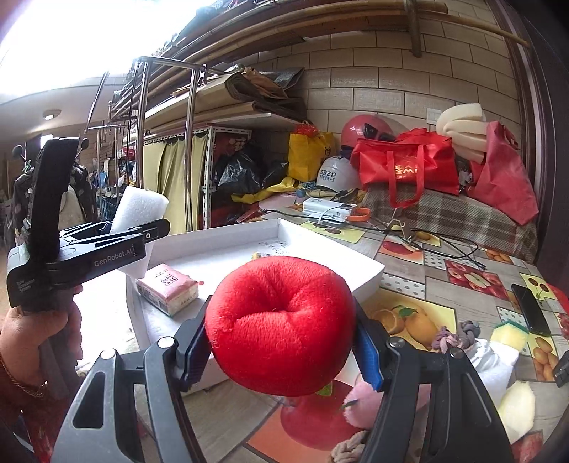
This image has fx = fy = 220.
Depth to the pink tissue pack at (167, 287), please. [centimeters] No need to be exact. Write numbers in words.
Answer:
Twenty-two centimetres
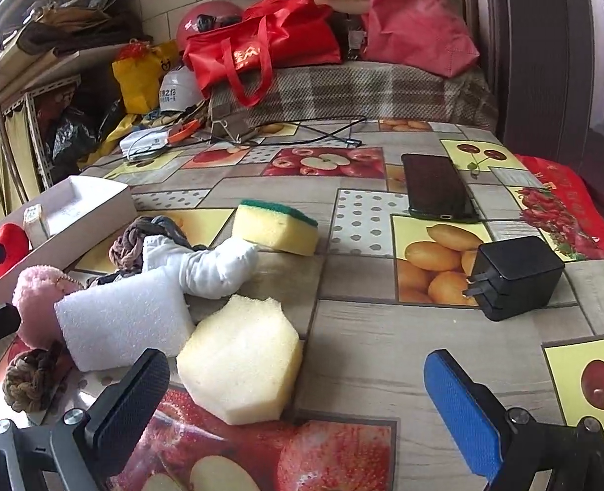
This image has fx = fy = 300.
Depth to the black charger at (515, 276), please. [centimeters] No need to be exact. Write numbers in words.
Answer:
Fifteen centimetres
